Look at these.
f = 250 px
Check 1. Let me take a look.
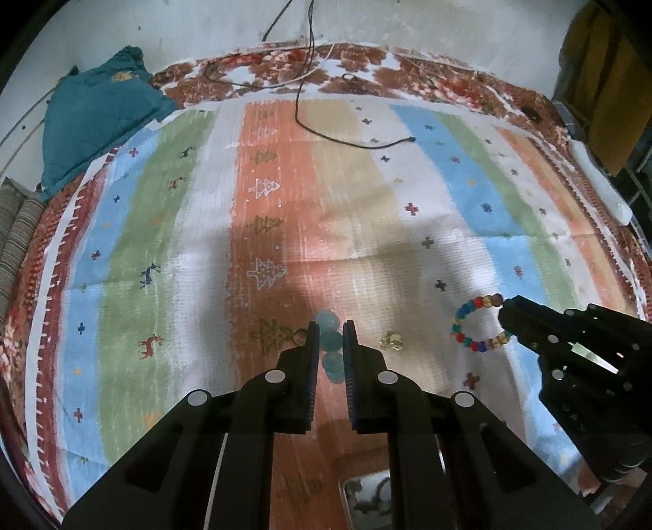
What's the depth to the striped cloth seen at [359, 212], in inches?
about 11.9 inches
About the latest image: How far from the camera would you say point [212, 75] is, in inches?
about 19.4 inches
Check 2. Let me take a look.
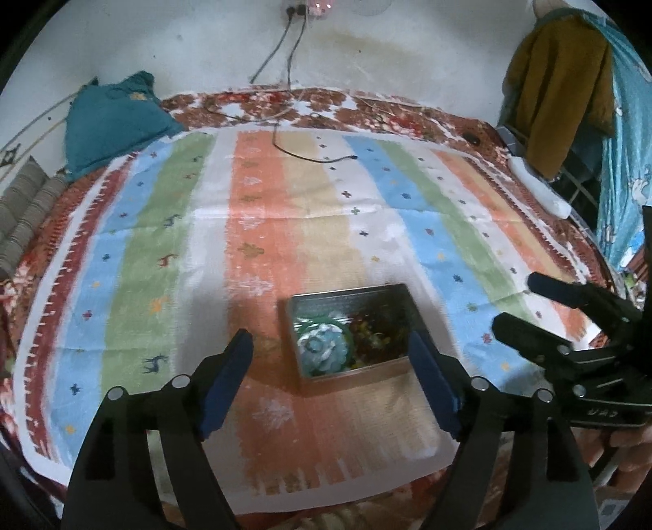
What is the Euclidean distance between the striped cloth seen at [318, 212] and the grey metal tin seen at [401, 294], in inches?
about 8.9 inches
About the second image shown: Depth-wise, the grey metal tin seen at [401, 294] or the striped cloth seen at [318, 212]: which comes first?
the grey metal tin
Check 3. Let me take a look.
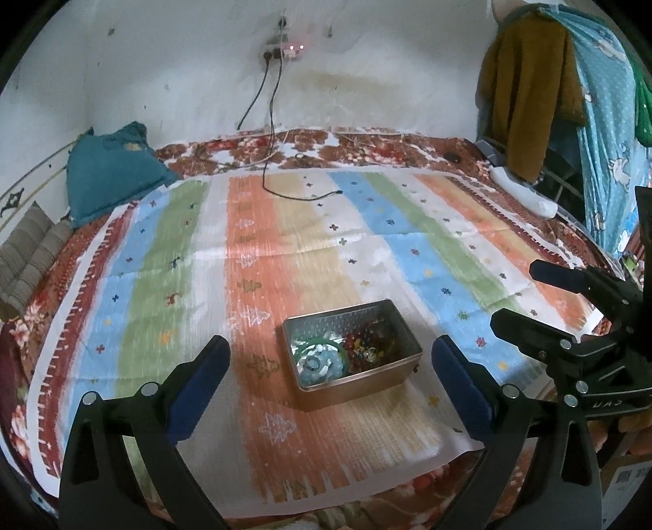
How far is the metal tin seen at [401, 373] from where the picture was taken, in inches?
about 10.3 inches
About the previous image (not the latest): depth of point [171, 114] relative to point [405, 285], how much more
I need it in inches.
about 13.1 inches
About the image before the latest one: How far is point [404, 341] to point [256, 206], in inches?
about 12.8 inches
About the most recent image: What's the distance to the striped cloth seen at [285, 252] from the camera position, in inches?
about 18.2 inches
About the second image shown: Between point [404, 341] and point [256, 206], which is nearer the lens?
point [404, 341]
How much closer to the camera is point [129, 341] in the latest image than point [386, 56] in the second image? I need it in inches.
19.5 inches
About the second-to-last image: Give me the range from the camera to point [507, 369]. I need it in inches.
about 11.3 inches
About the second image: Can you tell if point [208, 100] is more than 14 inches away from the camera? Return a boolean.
true
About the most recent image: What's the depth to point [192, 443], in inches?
about 7.5 inches
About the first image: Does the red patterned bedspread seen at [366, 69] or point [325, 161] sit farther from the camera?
the red patterned bedspread seen at [366, 69]
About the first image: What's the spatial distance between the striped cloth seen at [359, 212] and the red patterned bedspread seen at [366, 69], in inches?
about 22.2 inches
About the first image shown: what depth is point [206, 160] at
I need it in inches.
about 13.1 inches
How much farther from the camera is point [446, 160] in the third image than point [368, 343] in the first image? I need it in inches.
31.4 inches
